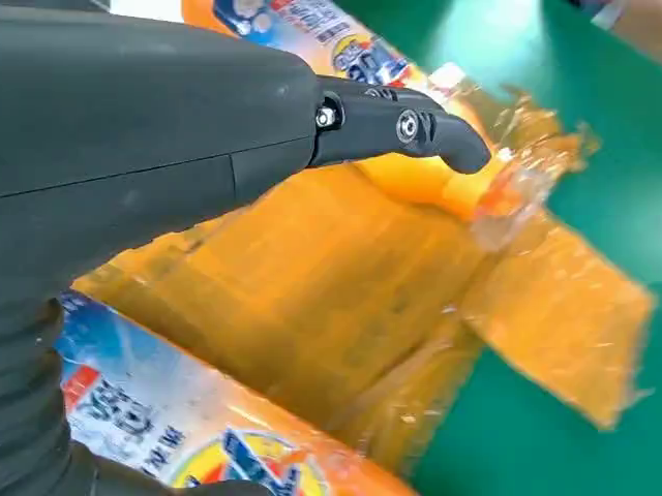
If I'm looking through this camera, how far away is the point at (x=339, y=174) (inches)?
13.2 inches
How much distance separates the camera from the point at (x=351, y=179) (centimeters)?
33.5 centimeters
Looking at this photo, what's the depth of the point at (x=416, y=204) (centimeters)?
32.6 centimeters
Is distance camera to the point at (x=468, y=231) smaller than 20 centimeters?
No
